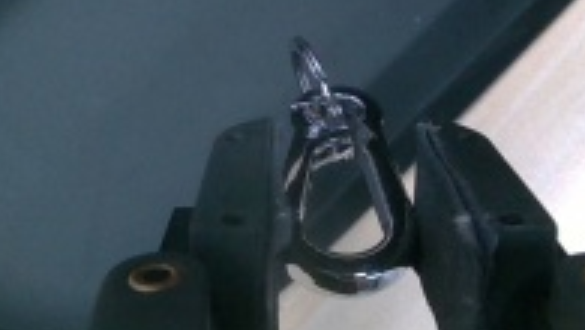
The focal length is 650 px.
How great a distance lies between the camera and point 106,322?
65 millimetres

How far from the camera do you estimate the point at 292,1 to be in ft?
0.573

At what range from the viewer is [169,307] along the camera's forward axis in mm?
67

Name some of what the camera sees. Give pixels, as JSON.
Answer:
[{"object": "silver clasp", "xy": [334, 181]}]

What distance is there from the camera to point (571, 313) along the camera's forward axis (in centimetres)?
6.9

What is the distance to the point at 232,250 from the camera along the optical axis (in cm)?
7.6

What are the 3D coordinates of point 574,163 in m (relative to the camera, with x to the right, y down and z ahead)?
(0.081, -0.001, 0.187)

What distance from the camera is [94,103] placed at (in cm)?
16.9

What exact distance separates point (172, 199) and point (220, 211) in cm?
9.3

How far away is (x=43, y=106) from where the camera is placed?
167 millimetres

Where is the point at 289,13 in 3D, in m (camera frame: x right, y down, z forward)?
(-0.001, -0.041, 0.175)

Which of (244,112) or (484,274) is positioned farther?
(244,112)

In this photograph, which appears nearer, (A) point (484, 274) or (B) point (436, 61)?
(A) point (484, 274)

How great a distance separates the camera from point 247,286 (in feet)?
0.248

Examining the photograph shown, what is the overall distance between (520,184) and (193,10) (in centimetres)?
11.2

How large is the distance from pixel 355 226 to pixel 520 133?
5.4 centimetres

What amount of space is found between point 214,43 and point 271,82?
18 millimetres

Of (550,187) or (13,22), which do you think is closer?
(13,22)
